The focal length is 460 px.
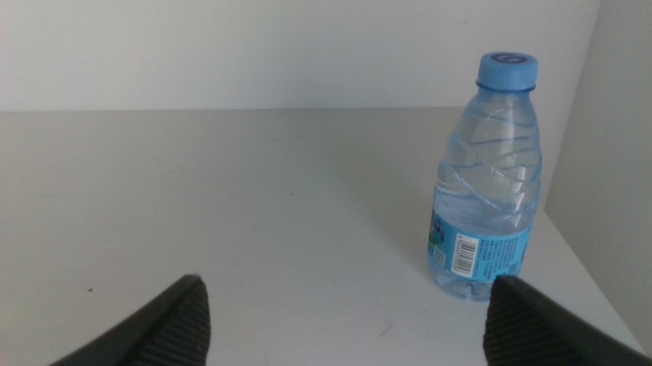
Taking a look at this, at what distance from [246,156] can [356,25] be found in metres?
0.21

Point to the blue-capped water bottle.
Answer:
[489, 193]

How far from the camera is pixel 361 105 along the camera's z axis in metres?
0.63

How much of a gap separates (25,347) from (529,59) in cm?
34.9

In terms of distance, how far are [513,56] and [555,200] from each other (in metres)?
0.48

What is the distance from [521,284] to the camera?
107 millimetres

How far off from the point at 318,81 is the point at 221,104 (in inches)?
5.26

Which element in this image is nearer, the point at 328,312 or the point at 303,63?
the point at 328,312

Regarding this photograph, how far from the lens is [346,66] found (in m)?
0.60

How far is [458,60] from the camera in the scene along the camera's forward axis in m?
0.59

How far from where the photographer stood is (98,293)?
0.34 m

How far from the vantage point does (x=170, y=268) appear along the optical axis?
358mm

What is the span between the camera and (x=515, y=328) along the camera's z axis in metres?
0.10

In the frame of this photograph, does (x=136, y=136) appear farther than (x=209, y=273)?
Yes

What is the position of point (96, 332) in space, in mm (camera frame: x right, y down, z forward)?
(-146, 97, 304)

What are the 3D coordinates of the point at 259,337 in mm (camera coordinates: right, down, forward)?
(-39, 98, 299)

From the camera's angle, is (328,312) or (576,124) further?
(576,124)

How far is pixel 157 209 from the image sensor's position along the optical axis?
43.1cm
